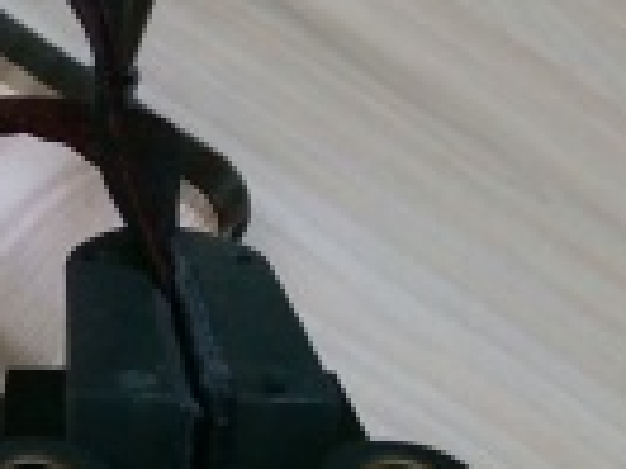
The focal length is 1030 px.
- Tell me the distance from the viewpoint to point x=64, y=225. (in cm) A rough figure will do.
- About 29 cm
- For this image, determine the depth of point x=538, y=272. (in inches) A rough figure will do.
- About 14 in
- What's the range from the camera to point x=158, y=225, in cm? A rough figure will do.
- About 11 cm
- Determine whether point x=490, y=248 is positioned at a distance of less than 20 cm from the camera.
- No
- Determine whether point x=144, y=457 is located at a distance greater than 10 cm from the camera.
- No
